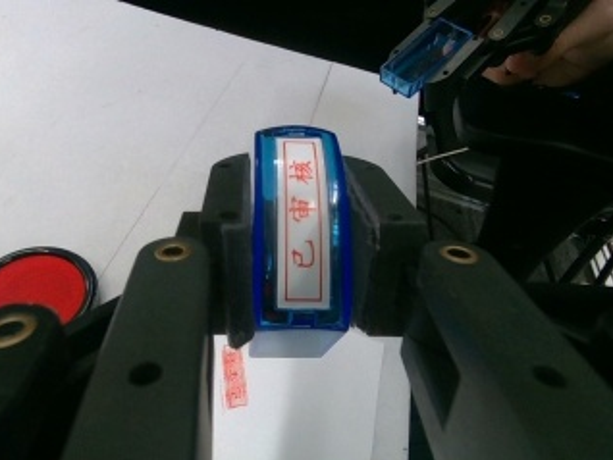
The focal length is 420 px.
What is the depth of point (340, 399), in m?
0.236
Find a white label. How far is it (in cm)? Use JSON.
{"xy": [301, 258], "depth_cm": 9.7}
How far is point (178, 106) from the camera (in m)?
0.389
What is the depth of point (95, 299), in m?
0.242
